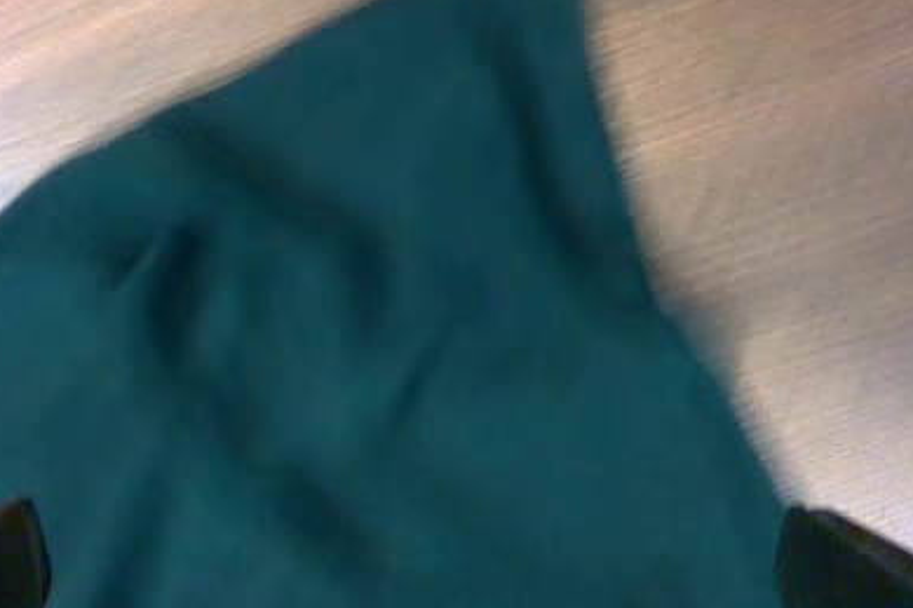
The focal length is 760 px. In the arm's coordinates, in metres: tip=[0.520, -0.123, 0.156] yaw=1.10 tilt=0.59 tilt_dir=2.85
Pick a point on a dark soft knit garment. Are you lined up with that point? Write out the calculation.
Dark soft knit garment: pixel (322, 372)
Spot straight below the gripper: (488, 439)
Error right in the image ~ -0.058 m
Error up in the image ~ 0.022 m
Image right, in the arm's axes = (cos(yaw), sin(yaw)) = (cos(1.10), sin(1.10)) = (0.454, 0.891)
Image up, in the arm's axes = (-sin(yaw), cos(yaw)) = (-0.891, 0.454)
Move = error right * image right + error up * image up = -0.058 * (0.454, 0.891) + 0.022 * (-0.891, 0.454) = (-0.046, -0.042) m
New position = tip + move = (0.520, -0.123) + (-0.046, -0.042) = (0.474, -0.165) m
Distance to move = sqrt((-0.046)**2 + (-0.042)**2) = 0.062 m
Lined up (within 0.02 m)? 0.062 >= 0.02, so no
